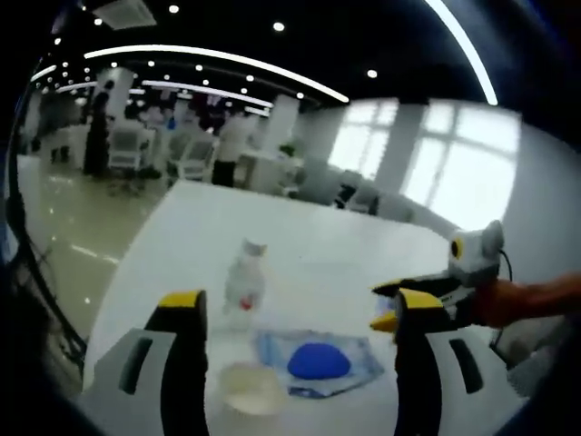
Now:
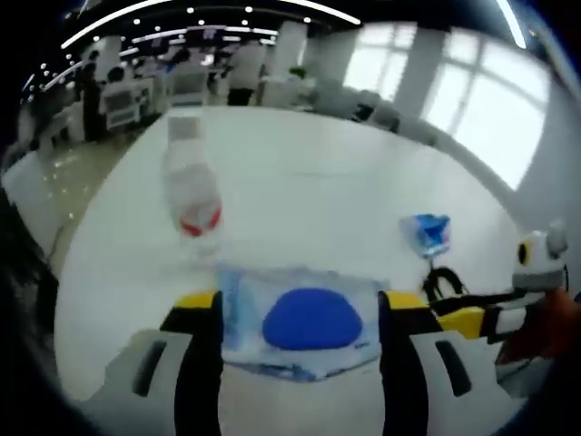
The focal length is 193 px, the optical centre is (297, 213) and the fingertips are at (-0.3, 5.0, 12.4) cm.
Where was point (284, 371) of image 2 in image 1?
[304, 391]
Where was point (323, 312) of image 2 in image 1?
[325, 356]
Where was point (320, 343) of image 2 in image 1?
[325, 375]
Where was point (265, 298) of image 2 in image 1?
[288, 349]
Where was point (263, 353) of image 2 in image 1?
[290, 381]
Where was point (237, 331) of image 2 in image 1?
[273, 369]
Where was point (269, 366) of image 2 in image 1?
[294, 388]
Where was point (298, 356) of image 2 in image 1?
[312, 383]
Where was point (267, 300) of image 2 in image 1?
[289, 350]
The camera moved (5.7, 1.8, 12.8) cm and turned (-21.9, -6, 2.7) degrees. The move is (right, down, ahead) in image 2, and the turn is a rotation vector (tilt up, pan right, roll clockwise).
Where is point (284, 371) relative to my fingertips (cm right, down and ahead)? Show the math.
In image 1: (304, 391)
Lens distortion: too large to triangulate
Estimated depth ≈ 13.8 cm
Right of the camera ≈ -1.3 cm
Down from the camera ≈ 15.2 cm
Offset = (right, down, depth) − fingertips = (-1.3, 15.2, 13.8) − (-0.3, 5.0, 12.4) = (-1.0, 10.2, 1.4) cm
Between the fingers? no
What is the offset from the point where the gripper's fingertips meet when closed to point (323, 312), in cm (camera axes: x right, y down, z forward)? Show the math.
In image 1: (325, 356)
Lens distortion: too large to triangulate
Estimated depth ≈ 18.9 cm
Right of the camera ≈ 2.8 cm
Down from the camera ≈ 10.7 cm
Offset = (right, down, depth) − fingertips = (2.8, 10.7, 18.9) − (-0.3, 5.0, 12.4) = (3.1, 5.7, 6.5) cm
Between the fingers? no
